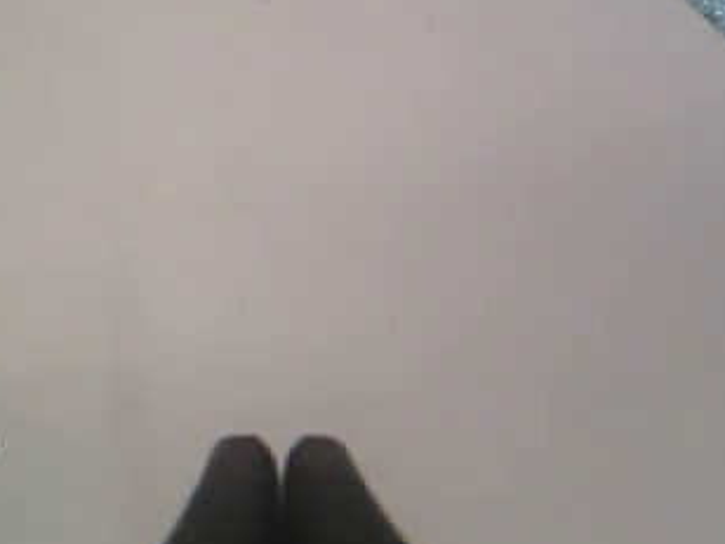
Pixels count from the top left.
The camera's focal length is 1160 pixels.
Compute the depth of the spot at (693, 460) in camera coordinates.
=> 0.347 m
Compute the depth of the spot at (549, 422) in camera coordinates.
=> 0.358 m
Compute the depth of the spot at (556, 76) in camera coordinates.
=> 0.529 m
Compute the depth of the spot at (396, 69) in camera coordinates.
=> 0.538 m
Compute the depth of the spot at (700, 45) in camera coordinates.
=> 0.549 m
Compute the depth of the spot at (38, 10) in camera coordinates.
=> 0.597 m
